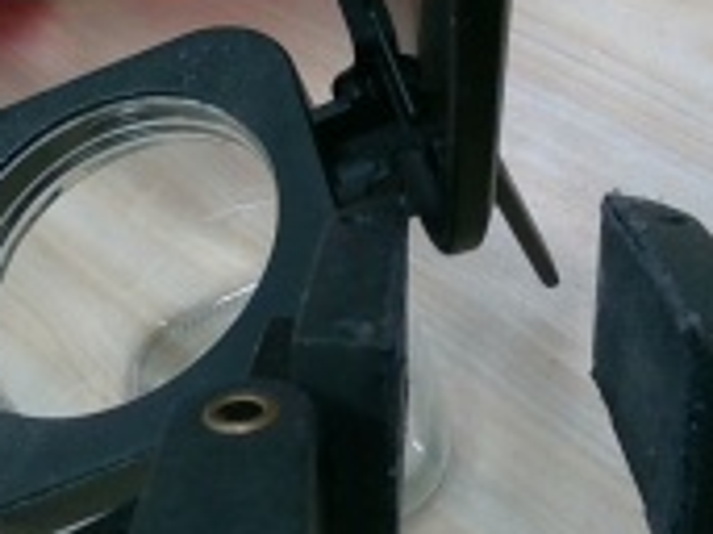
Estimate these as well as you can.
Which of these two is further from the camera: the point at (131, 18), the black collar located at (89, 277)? The point at (131, 18).
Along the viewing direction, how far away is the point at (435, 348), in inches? Approximately 8.3 in.
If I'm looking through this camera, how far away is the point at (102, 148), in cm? Approximately 16.8 cm.
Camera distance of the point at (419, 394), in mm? Approximately 207 mm.
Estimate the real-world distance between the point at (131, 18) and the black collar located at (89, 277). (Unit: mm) Approximately 93 mm.
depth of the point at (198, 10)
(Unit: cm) Approximately 28.5 cm.
